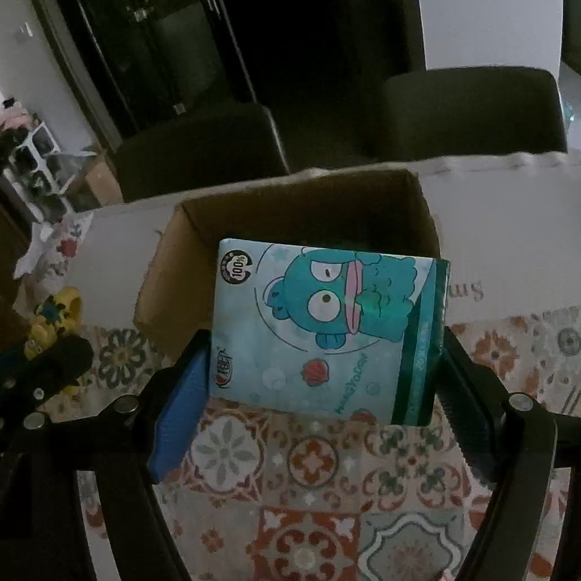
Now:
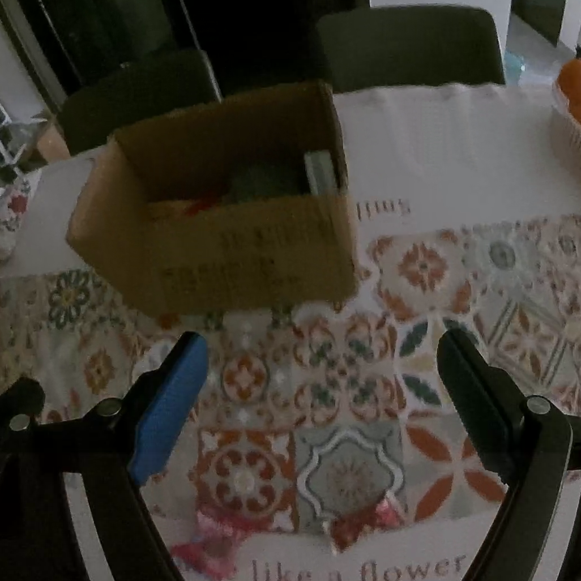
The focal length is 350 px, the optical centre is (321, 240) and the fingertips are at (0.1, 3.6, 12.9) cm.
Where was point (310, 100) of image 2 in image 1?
[395, 187]
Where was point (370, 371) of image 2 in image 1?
[439, 459]
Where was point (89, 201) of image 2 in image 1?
[156, 277]
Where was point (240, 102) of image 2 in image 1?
[321, 183]
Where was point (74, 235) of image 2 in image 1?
[144, 317]
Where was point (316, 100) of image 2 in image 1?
[401, 188]
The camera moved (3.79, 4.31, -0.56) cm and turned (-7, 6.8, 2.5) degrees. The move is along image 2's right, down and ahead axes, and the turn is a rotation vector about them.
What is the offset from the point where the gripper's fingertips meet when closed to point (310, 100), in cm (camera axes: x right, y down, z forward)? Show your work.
In image 1: (395, 187)
Lens distortion: too large to triangulate
Estimated depth ≈ 31.2 cm
Right of the camera ≈ -1.1 cm
Down from the camera ≈ -13.2 cm
Offset = (right, down, depth) - fingertips = (-1.1, -13.2, 31.2) - (0.1, 3.6, 12.9) = (-1.2, -16.8, 18.3) cm
Would closing now pinch that exact spot? no
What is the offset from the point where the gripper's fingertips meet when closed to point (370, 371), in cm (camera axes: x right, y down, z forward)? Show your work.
In image 1: (439, 459)
Lens distortion: too large to triangulate
Estimated depth ≈ 29.6 cm
Right of the camera ≈ 4.4 cm
Down from the camera ≈ 11.7 cm
Offset = (right, down, depth) - fingertips = (4.4, 11.7, 29.6) - (0.1, 3.6, 12.9) = (4.3, 8.1, 16.7) cm
Would closing now pinch that exact spot? no
